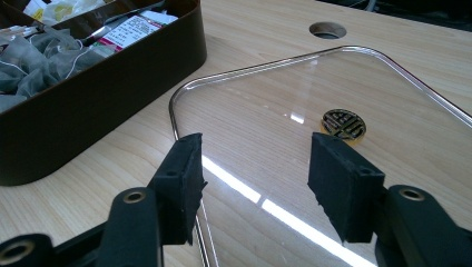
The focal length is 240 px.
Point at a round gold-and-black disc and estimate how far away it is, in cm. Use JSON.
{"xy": [343, 125], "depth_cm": 18.2}
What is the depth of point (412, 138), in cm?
20.7
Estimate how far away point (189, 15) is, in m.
0.24
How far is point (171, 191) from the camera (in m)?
0.07
